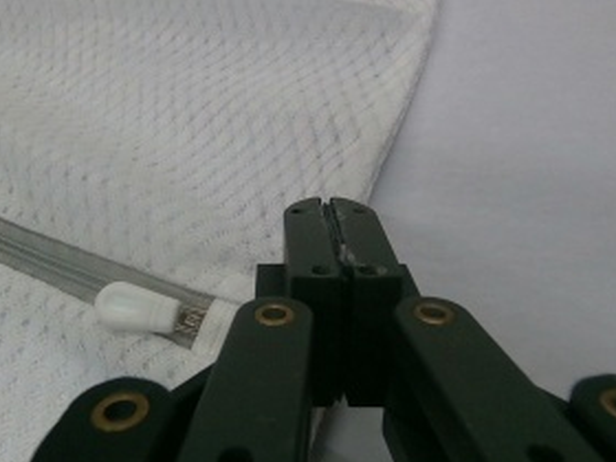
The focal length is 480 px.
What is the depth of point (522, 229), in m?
0.122
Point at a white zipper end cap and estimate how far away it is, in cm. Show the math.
Position in the image: (130, 304)
Endpoints: (95, 298), (175, 324)
Size in pixels = √((175 − 95)² + (324 − 298)²) = 84 px
Real size ≈ 2.0 cm
Distance = focal length × real size / size in pixels = 480 × 2.0 / 84 = 11.4 cm
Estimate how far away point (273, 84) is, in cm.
17.7
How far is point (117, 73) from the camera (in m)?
0.190
